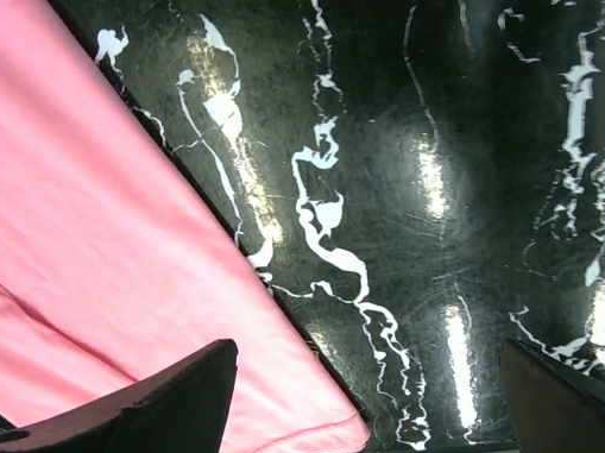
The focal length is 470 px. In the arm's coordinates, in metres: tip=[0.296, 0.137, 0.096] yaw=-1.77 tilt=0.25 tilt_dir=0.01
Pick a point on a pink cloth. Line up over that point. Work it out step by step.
Pink cloth: pixel (114, 274)
Where the gripper would land: (378, 219)
Offset right in the image: about -0.141 m
Offset up in the image: about -0.035 m
Image right, in the arm's axes = (cos(yaw), sin(yaw)) = (cos(-1.77), sin(-1.77)) = (-0.198, -0.980)
Image up, in the arm's axes = (-sin(yaw), cos(yaw)) = (0.980, -0.198)
Move = offset right * image right + offset up * image up = -0.141 * (-0.198, -0.980) + (-0.035) * (0.980, -0.198) = (-0.006, 0.145) m
Target = tip + move = (0.296, 0.137) + (-0.006, 0.145) = (0.290, 0.282) m
Distance to move = sqrt((-0.006)^2 + 0.145^2) = 0.145 m
Lined up already (within 0.02 m)? 0.145 >= 0.02, so no
